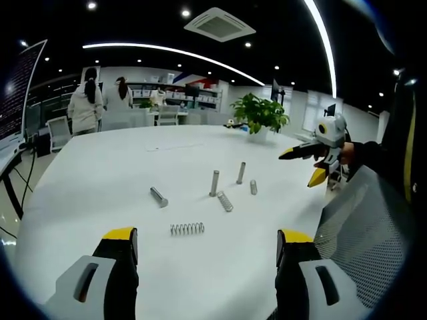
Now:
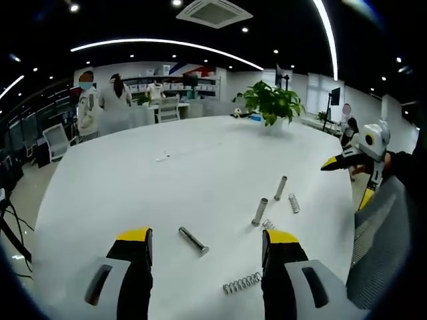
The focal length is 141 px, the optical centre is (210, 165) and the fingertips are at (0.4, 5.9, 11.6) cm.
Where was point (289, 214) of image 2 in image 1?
[247, 194]
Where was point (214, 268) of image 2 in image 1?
[169, 215]
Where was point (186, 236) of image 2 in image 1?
[154, 193]
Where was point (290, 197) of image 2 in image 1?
[252, 182]
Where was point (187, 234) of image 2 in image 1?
[155, 191]
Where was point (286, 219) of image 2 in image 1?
[243, 197]
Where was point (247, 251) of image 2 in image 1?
[199, 209]
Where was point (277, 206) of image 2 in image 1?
[237, 187]
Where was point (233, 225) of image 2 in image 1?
[193, 193]
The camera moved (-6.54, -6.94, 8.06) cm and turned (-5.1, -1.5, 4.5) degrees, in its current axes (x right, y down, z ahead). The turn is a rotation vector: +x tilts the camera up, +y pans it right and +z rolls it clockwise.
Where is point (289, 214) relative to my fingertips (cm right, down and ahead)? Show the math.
Match in image 1: (247, 194)
Lens distortion: too large to triangulate
Estimated depth ≈ 25.0 cm
Right of the camera ≈ 16.4 cm
Down from the camera ≈ 10.2 cm
From the fingertips = (right, down, depth) − fingertips = (16.4, 10.2, 25.0) − (0.4, 5.9, 11.6) = (16.0, 4.3, 13.4) cm
Between the fingers? no
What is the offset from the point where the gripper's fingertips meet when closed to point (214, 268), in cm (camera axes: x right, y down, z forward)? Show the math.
Match in image 1: (169, 215)
Lens distortion: too large to triangulate
Estimated depth ≈ 15.9 cm
Right of the camera ≈ 0.5 cm
Down from the camera ≈ 14.3 cm
From the fingertips = (right, down, depth) − fingertips = (0.5, 14.3, 15.9) − (0.4, 5.9, 11.6) = (0.1, 8.4, 4.3) cm
Between the fingers? no
